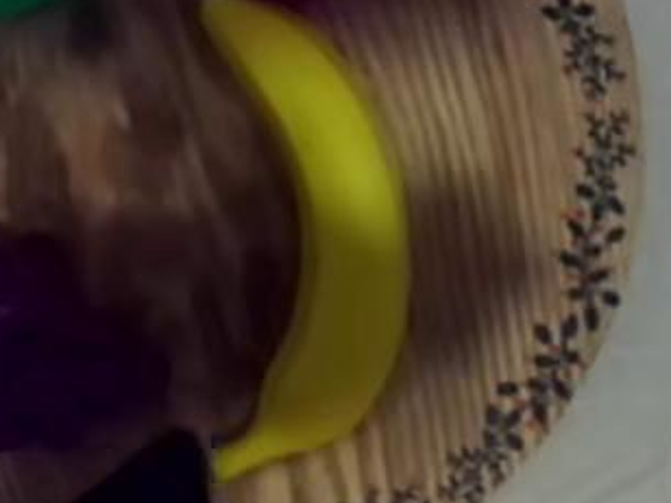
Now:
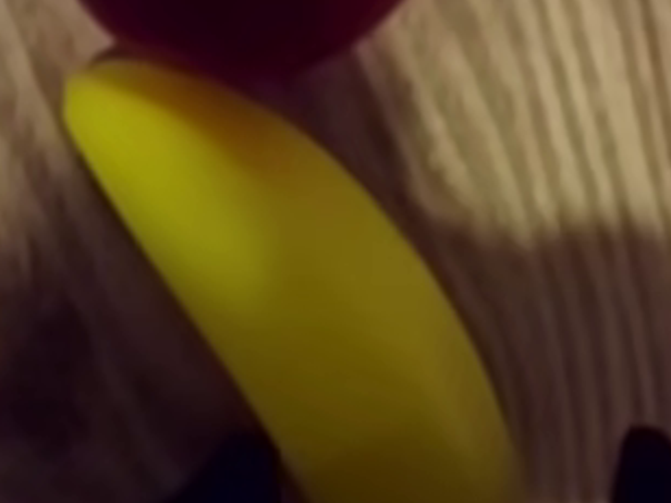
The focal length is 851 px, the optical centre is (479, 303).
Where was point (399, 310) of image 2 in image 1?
[352, 92]
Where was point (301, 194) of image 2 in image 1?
[312, 41]
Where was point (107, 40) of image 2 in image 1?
out of view
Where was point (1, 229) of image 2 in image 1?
[147, 73]
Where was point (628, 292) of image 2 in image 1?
[463, 132]
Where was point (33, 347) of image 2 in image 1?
[153, 136]
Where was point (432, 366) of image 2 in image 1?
[365, 117]
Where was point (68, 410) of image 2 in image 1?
[166, 173]
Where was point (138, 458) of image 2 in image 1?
[200, 204]
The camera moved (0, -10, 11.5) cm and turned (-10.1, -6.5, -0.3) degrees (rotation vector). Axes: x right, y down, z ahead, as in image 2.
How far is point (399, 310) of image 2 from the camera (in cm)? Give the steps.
Match in image 1: (352, 92)
Lens distortion: too large to triangulate
Estimated depth: about 10.5 cm
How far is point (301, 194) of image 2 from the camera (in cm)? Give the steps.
Match in image 1: (312, 41)
Lens distortion: too large to triangulate
Estimated depth: about 10.1 cm
